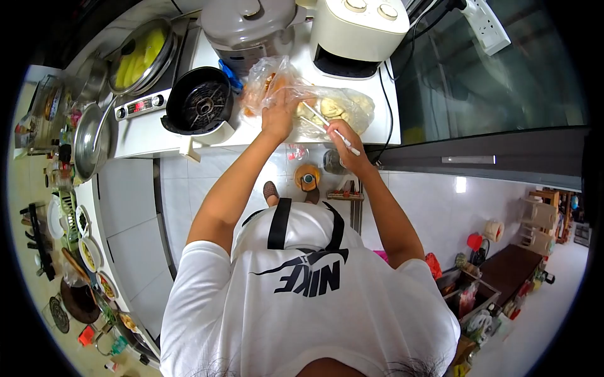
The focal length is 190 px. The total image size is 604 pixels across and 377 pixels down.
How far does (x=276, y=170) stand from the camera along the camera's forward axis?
1369 millimetres

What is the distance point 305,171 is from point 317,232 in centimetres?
82.4

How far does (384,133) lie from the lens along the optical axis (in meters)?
0.618

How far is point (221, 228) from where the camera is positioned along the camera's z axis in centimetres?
30.9

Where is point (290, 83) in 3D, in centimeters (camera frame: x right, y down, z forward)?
(-3.5, -27.4, 51.1)

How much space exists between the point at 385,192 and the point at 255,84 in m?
0.434

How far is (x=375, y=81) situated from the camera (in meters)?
0.598

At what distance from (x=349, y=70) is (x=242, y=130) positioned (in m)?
0.407

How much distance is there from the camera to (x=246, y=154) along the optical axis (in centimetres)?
38.1

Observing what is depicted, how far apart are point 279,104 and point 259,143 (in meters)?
0.137

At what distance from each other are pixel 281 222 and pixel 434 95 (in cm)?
76.9

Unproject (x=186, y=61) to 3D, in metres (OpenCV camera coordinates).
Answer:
(-0.441, -0.441, 0.534)

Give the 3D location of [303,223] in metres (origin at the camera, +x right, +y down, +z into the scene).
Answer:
(0.002, 0.090, 0.376)

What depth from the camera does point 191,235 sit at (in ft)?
0.921

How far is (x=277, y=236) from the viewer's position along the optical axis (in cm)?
34.8

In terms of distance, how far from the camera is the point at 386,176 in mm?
1464

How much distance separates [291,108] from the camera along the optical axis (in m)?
0.469
